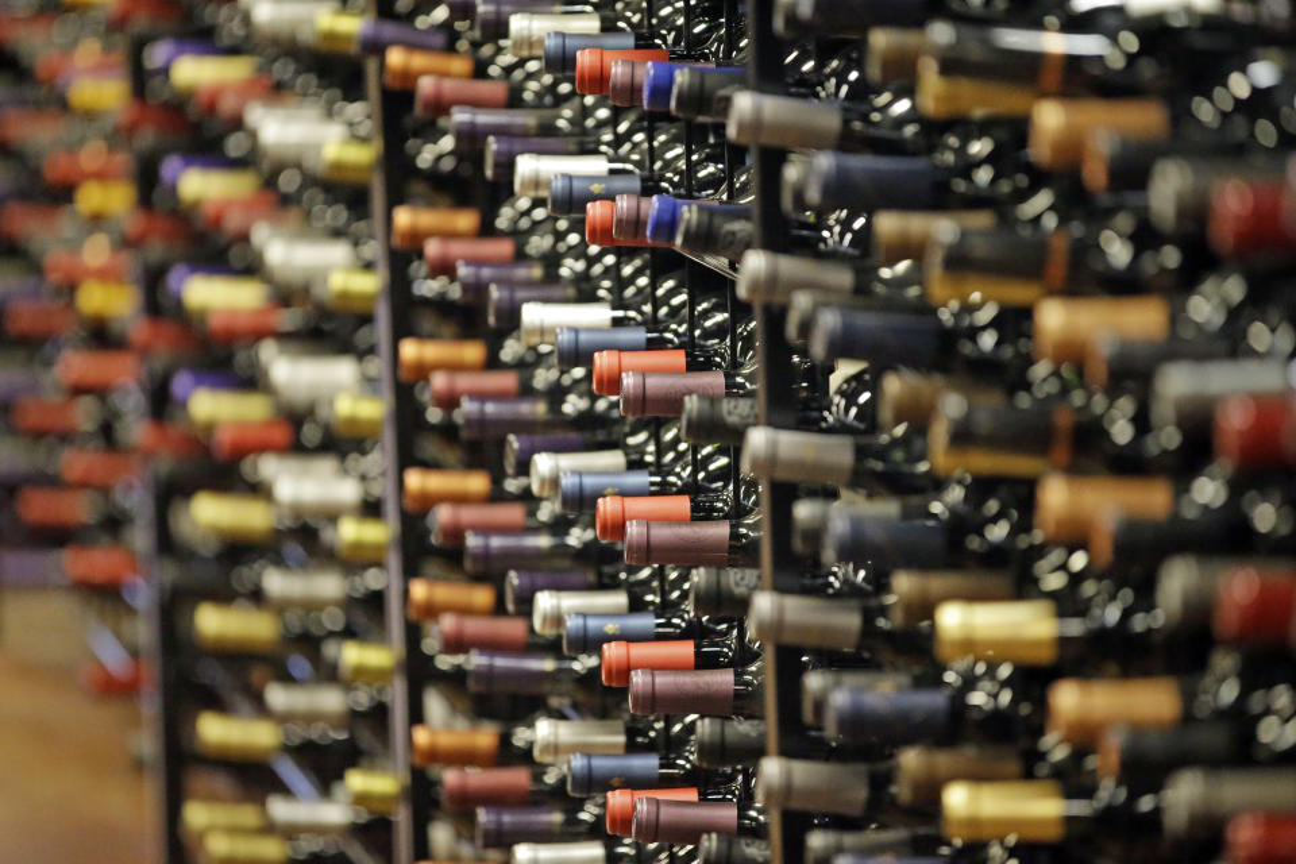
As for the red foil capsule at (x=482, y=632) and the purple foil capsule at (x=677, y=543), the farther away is the red foil capsule.
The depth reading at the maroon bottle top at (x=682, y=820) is 1.5 m.
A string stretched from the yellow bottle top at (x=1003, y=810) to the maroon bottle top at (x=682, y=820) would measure 0.3 m.
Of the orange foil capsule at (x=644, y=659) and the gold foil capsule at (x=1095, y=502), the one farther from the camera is the orange foil capsule.
